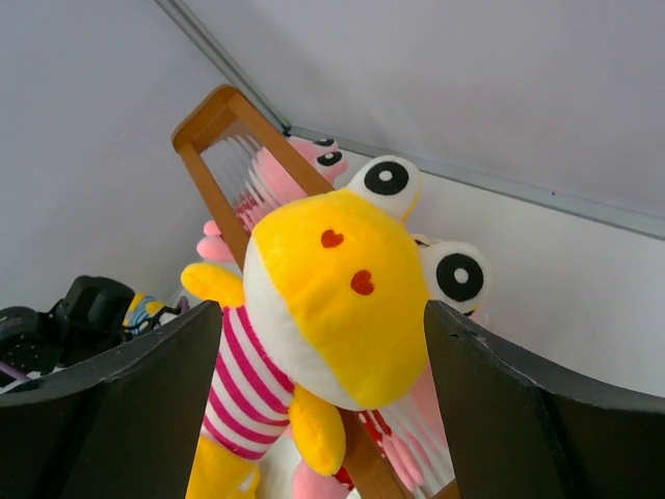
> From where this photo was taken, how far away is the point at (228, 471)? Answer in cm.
about 21 cm
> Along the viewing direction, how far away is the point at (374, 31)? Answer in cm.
about 48 cm
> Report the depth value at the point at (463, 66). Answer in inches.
about 17 in
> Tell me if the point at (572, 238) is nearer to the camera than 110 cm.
yep
